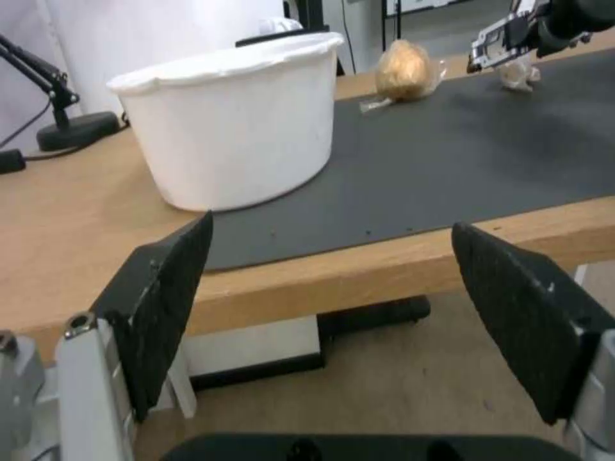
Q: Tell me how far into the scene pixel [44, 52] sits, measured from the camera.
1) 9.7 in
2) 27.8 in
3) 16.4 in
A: 2)
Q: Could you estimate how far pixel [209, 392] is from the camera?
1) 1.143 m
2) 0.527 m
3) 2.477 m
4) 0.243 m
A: 1)
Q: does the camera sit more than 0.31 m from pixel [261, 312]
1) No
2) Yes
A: 1)
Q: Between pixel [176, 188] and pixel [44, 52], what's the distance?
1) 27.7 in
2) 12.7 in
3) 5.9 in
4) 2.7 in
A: 1)
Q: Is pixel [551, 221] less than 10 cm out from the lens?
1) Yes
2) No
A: 2)
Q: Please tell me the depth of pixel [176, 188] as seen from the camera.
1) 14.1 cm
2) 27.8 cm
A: 2)
